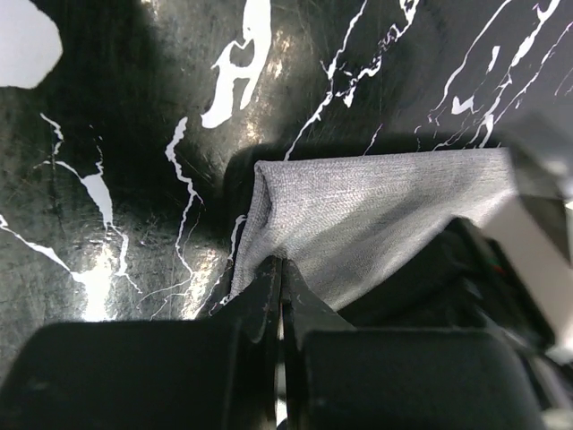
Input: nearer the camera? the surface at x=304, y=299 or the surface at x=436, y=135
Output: the surface at x=304, y=299
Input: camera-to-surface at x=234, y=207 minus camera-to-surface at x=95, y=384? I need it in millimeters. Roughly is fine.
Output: about 91 millimeters
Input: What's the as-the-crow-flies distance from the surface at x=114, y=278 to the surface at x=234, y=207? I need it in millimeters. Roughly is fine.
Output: about 45 millimeters
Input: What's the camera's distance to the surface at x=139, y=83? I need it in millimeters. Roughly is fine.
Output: about 80 millimeters
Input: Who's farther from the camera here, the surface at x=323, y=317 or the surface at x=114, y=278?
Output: the surface at x=114, y=278
